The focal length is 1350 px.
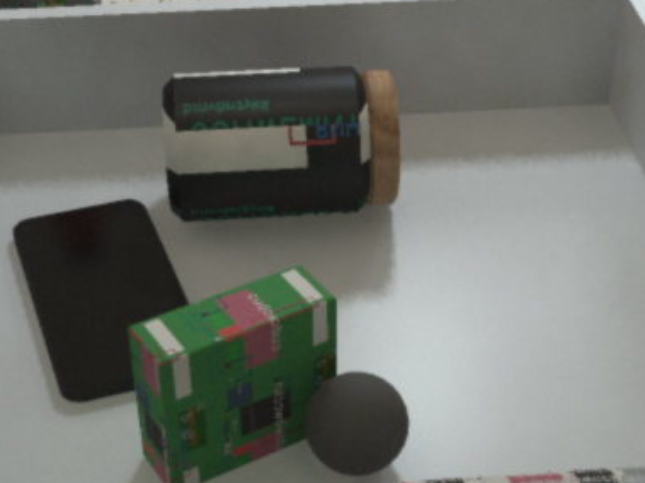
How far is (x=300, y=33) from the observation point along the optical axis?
76.1cm

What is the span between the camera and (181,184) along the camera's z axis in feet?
2.176

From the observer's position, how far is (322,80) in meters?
0.675

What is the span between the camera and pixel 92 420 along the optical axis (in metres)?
0.583

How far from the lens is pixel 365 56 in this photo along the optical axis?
2.535 feet

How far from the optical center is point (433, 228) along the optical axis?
0.700 metres

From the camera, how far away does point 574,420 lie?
581 millimetres
